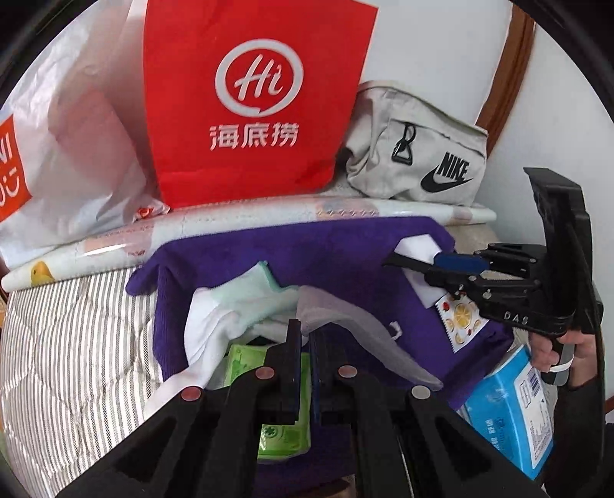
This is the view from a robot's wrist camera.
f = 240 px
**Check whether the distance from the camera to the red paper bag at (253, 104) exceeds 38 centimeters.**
Nope

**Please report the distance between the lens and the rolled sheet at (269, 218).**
About 22.1 centimeters from the camera.

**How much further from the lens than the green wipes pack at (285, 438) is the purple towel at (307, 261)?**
12.1 centimeters behind.

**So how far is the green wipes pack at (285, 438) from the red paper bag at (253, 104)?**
My estimate is 27.6 centimeters.

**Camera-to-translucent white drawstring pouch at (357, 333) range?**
That's 15.9 centimeters.

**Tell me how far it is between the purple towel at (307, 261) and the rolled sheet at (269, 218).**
Roughly 5.6 centimeters in a straight line.

